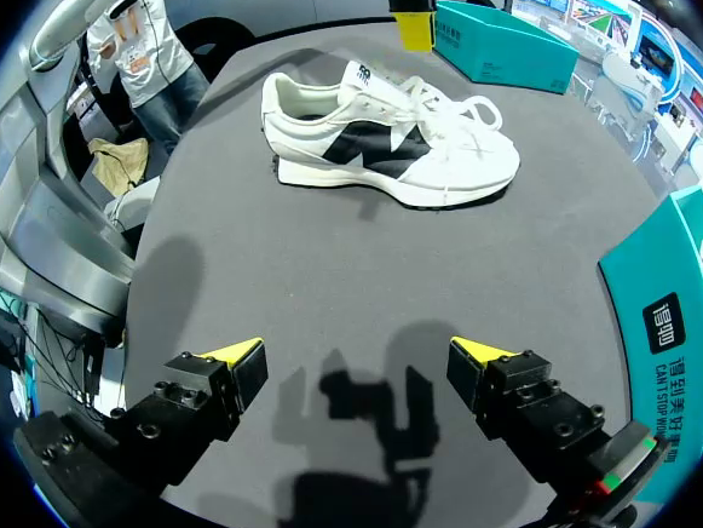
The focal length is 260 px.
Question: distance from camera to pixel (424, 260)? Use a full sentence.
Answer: The camera sees pixel (424, 260) at a depth of 23.6 cm.

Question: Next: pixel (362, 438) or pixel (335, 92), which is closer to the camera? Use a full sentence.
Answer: Looking at pixel (362, 438) and pixel (335, 92), what sits nearer the lens is pixel (362, 438).

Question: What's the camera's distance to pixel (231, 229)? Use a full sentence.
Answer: Judging by eye, pixel (231, 229) is 27.8 cm from the camera.

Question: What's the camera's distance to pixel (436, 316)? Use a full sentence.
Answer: The depth of pixel (436, 316) is 21.3 cm.

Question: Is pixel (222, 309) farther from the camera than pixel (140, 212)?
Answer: No

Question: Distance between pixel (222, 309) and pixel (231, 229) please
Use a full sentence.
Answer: The Euclidean distance from pixel (222, 309) to pixel (231, 229) measures 9.7 cm.

